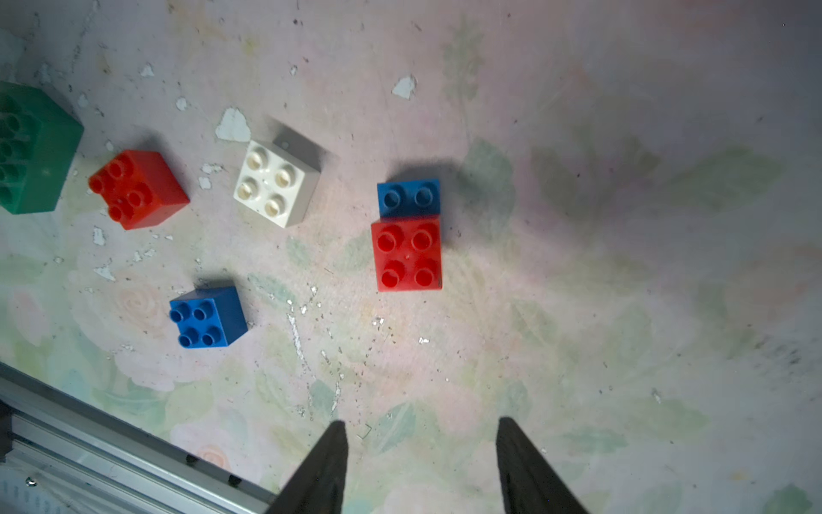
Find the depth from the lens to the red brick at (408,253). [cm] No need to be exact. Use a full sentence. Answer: Measured from the camera, the red brick at (408,253) is 14 cm away.
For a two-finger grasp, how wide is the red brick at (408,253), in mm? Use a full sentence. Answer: For the red brick at (408,253), the width is 32 mm.
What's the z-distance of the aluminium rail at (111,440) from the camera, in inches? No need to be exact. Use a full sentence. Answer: The range from the camera to the aluminium rail at (111,440) is 10 in.
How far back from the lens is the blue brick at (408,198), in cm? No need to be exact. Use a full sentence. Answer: The distance between the lens and the blue brick at (408,198) is 15 cm.
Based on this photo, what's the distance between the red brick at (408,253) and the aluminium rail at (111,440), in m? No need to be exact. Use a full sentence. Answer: The 3D distance between the red brick at (408,253) and the aluminium rail at (111,440) comes to 0.32 m.
